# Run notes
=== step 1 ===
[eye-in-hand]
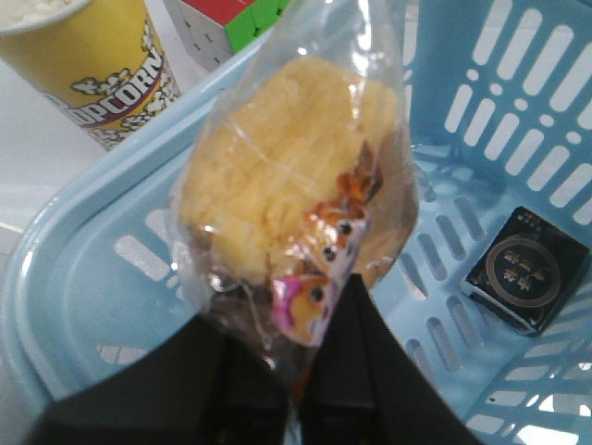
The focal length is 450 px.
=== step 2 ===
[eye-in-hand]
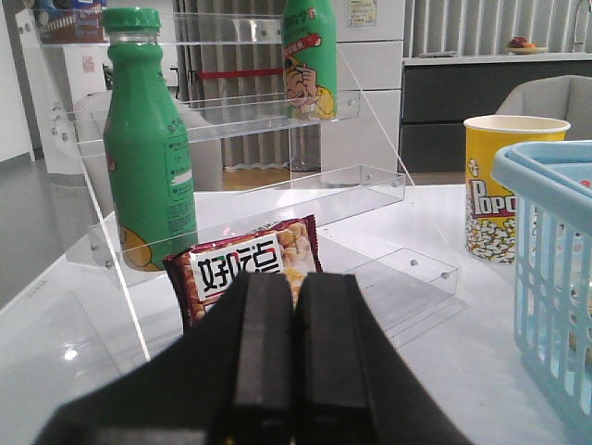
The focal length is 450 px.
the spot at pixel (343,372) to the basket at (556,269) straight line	0.306 metres
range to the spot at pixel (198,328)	0.089 metres
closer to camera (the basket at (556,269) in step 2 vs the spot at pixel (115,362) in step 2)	the basket at (556,269) in step 2
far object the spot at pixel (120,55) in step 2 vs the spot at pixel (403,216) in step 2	the spot at pixel (403,216) in step 2
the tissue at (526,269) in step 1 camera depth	0.309 metres
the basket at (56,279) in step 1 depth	0.190 metres
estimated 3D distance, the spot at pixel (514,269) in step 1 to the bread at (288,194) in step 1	0.268 metres
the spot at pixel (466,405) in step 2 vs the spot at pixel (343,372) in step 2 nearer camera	the spot at pixel (343,372) in step 2
